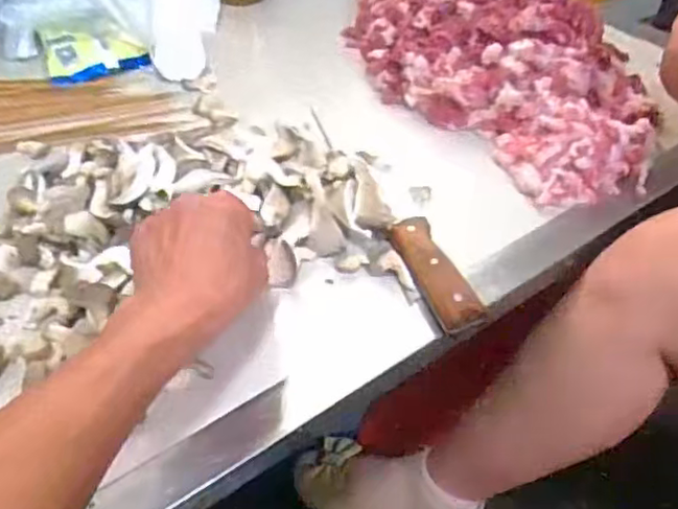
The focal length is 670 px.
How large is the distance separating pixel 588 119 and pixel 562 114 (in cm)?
2.3

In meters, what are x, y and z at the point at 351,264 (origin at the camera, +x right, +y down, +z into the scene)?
(0.010, 0.009, 0.519)

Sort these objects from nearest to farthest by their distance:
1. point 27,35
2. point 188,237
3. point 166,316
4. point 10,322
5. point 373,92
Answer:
point 166,316, point 188,237, point 10,322, point 373,92, point 27,35

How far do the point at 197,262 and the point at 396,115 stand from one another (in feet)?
1.131

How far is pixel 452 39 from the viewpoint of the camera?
0.657 metres

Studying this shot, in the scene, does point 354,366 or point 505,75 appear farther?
point 505,75

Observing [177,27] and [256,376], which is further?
[177,27]

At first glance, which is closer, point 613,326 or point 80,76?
point 613,326

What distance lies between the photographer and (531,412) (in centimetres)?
56.9

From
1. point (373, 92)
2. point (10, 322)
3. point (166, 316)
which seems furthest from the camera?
point (373, 92)

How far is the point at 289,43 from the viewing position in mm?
827

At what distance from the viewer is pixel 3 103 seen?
72.1cm

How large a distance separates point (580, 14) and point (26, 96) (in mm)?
575

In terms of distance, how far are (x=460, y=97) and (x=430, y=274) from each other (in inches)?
9.05

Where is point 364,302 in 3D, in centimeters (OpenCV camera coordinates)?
(1.9, 3.7, 50.1)

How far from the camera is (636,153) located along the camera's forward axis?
57.7cm

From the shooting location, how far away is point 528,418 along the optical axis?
574 millimetres

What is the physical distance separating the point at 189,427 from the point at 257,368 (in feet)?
0.203

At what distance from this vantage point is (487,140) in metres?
0.626

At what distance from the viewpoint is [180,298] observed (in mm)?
378

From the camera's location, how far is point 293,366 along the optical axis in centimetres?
46.3

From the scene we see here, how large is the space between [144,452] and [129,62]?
0.501 meters

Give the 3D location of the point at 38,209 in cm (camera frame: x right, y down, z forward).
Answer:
(-24.5, -3.5, 56.0)
